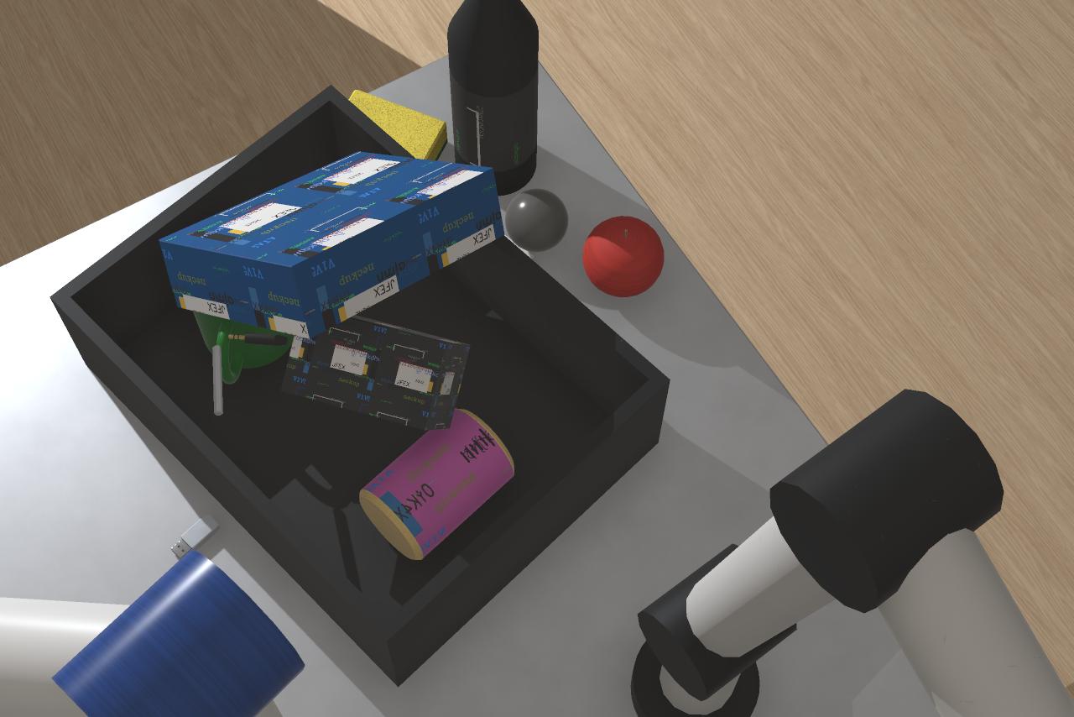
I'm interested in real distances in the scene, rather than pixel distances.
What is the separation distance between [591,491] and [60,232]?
1.15 metres

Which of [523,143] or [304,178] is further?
[523,143]

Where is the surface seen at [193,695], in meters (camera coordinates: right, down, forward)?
(-0.156, 0.153, 0.716)

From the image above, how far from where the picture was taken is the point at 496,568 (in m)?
1.23

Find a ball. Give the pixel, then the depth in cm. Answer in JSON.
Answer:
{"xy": [536, 220], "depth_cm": 138.2}

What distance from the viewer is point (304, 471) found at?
4.346 feet

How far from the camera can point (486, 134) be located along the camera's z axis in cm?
137.2

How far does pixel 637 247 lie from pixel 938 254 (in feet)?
3.01

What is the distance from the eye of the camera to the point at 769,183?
7.224ft

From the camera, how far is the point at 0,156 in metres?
2.21

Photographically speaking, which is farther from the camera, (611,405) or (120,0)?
(120,0)

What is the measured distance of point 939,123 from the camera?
225.1cm

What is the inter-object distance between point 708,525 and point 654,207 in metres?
0.94

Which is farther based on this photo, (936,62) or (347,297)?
(936,62)

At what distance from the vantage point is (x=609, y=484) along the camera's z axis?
4.313 ft

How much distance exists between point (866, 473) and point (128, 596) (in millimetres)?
746

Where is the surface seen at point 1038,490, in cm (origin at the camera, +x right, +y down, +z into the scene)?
(63.3, 16.7, 199.3)

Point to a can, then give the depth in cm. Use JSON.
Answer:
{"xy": [437, 484], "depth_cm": 124.2}

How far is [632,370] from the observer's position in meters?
1.25
